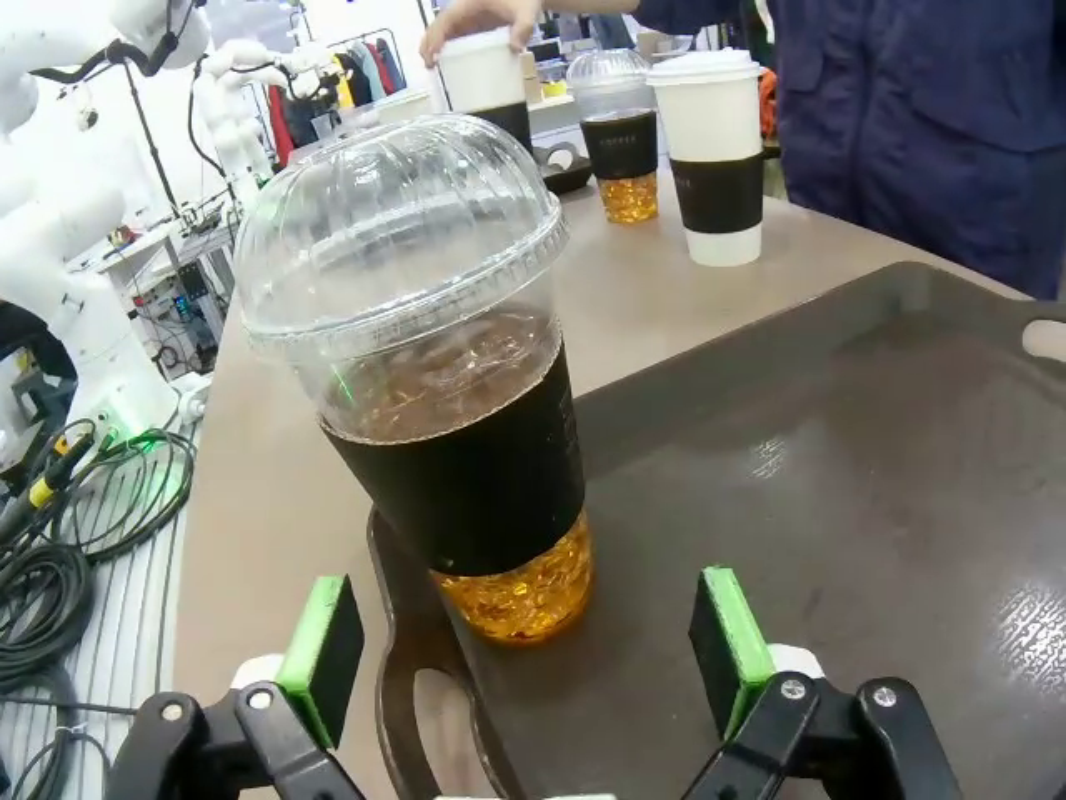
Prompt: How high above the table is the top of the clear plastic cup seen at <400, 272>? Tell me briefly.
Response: It reaches 180 millimetres.

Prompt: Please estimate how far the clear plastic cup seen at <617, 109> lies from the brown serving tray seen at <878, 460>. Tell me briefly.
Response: Roughly 416 millimetres in a straight line.

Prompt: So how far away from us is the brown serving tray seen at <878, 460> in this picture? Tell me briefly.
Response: Around 250 millimetres.

